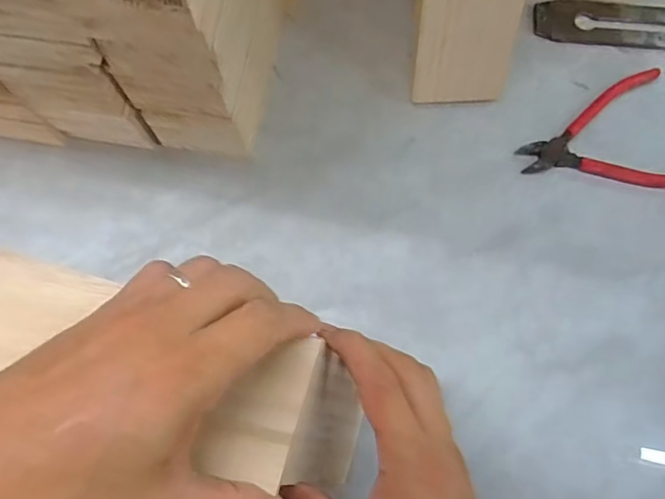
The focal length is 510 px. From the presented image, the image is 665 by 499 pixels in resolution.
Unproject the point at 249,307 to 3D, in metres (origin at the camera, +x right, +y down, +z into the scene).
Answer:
(-0.035, 0.025, 0.219)

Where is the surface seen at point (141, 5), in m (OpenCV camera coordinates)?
(-0.099, -0.126, 0.278)

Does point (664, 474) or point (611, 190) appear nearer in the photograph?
point (664, 474)

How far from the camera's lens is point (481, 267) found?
0.399 m

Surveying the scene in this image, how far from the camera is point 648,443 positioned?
0.356m

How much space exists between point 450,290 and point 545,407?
0.110 m

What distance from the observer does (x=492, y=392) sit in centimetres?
36.9

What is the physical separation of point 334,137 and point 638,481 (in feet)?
1.143

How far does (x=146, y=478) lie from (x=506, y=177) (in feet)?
1.133

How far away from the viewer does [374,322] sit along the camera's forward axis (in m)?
0.389

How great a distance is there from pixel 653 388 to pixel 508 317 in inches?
4.64

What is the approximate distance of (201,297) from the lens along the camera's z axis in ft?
0.718

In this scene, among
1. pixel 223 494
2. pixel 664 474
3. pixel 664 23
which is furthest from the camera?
pixel 664 23

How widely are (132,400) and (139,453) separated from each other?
0.063ft

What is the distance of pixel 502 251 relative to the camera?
0.403 metres

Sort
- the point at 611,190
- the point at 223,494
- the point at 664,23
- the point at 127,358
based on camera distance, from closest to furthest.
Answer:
the point at 127,358 → the point at 223,494 → the point at 611,190 → the point at 664,23

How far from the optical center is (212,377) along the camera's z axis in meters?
0.191

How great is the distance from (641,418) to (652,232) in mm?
147

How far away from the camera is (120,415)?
0.178 m

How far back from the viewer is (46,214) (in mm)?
425

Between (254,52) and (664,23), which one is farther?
(664,23)

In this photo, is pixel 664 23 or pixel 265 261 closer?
pixel 265 261

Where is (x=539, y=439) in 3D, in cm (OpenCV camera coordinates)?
(15.0, 13.8, 36.1)
